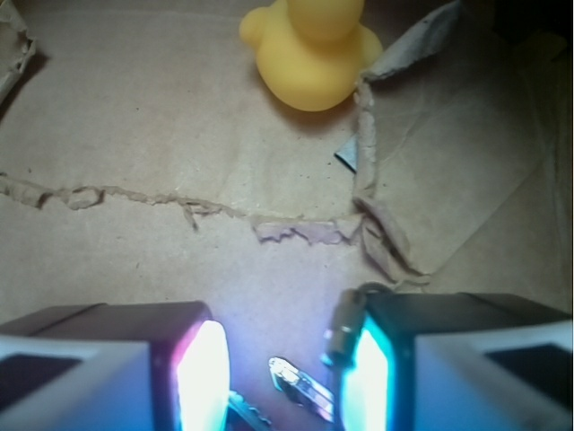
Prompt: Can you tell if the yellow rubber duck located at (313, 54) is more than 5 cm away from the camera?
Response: Yes.

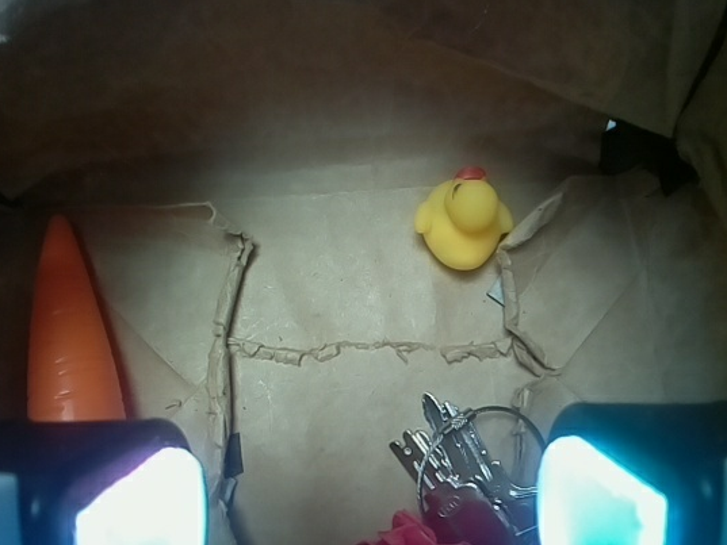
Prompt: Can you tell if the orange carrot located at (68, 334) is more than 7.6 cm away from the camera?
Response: Yes.

